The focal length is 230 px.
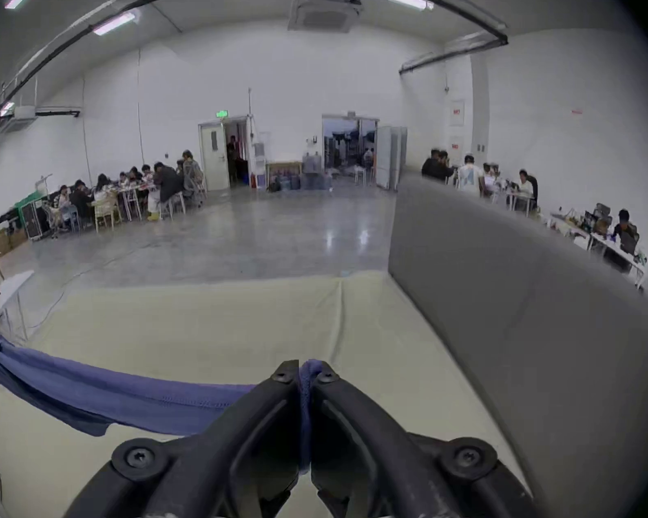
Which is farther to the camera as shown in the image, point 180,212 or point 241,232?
point 180,212

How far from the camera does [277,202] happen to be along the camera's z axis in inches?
188.80

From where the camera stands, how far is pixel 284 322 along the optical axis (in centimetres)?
83.3

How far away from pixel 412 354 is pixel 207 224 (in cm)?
366.7

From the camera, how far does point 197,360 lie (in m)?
0.636

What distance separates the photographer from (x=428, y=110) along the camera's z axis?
5.973 m

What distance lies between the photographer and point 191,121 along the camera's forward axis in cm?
497.7

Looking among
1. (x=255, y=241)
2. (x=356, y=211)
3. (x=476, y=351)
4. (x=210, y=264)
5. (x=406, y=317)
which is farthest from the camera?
(x=356, y=211)

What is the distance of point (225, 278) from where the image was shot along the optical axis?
6.674ft

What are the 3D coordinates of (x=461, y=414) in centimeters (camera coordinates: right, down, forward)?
(39.6, 42.6, 47.8)

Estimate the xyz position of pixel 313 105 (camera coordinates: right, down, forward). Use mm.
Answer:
(-207, -4238, 5515)

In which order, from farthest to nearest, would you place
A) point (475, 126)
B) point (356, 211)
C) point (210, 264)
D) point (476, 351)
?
point (475, 126)
point (356, 211)
point (210, 264)
point (476, 351)

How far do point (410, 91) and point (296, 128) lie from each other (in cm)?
378.5

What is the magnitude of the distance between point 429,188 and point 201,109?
6777mm

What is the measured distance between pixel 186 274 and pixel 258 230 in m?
1.383

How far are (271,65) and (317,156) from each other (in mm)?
3002

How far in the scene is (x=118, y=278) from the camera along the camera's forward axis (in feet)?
6.215

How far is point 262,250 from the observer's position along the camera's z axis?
261.6 cm

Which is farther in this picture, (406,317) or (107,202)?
(107,202)

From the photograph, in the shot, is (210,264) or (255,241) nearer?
(210,264)

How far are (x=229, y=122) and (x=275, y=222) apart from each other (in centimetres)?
407.6

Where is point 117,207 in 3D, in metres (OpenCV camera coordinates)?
(-4.379, -1.153, 3.543)

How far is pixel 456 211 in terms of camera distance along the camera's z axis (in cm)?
63.3
